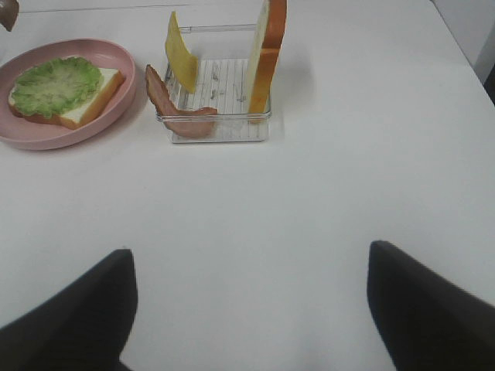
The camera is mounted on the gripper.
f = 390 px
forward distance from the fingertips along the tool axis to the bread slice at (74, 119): 37 centimeters.
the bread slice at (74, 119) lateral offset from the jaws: Left: 21 centimeters.
